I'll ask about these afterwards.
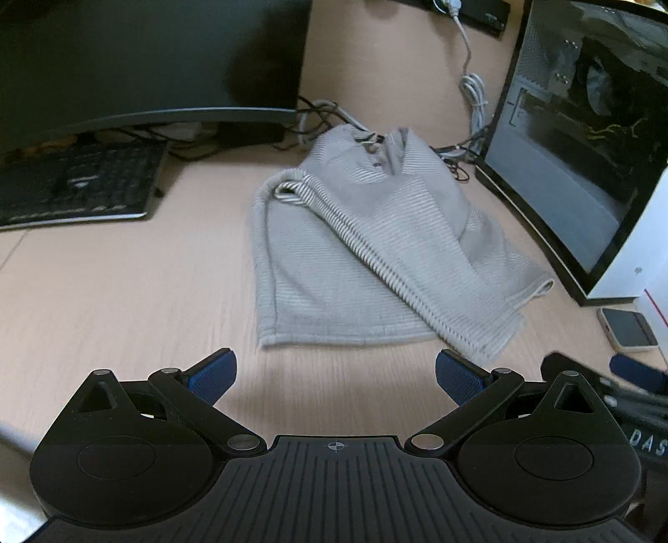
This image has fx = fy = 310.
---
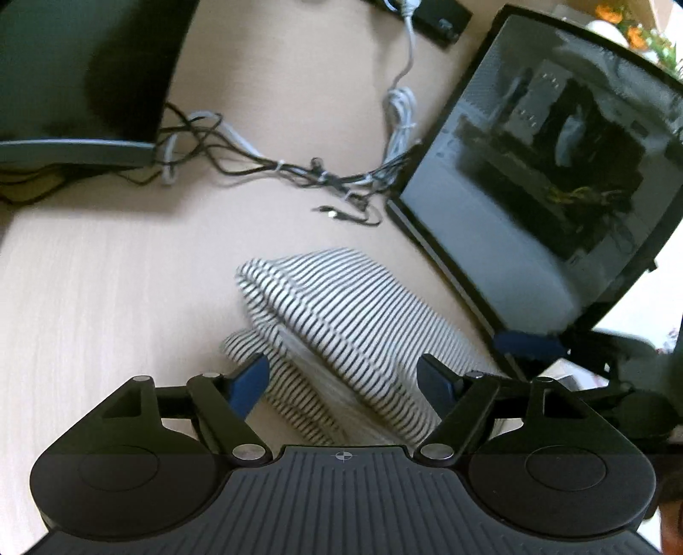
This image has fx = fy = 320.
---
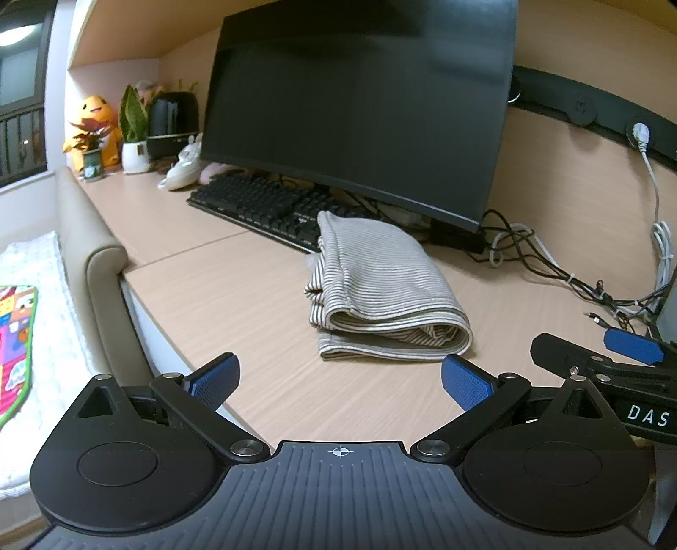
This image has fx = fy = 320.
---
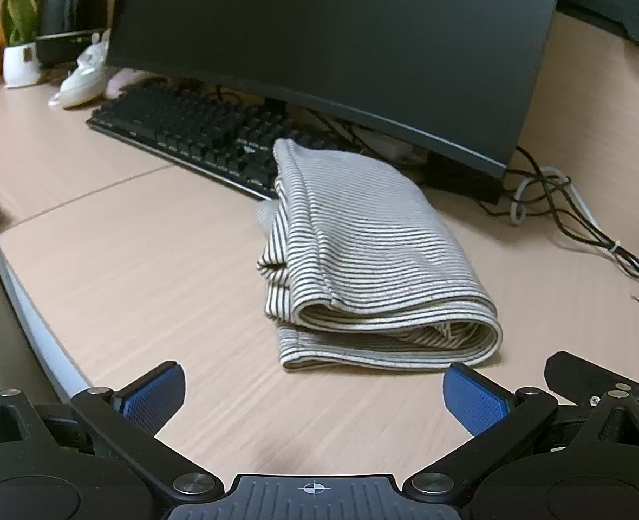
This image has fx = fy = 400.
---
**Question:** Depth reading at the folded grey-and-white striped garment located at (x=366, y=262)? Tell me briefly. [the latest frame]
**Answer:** I'd say 276 millimetres.

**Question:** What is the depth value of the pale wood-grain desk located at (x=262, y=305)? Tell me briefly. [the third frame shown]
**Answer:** It's roughly 378 millimetres from the lens.

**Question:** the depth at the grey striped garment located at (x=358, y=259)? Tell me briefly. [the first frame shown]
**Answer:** It's 288 millimetres away.

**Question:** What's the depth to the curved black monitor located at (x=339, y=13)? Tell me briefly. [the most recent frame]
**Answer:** Maybe 398 millimetres.

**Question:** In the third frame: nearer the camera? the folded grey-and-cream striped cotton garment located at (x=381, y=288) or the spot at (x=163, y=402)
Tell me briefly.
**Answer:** That's the spot at (x=163, y=402).

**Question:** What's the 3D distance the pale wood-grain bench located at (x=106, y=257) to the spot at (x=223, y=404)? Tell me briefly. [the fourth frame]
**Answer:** Around 186 millimetres.

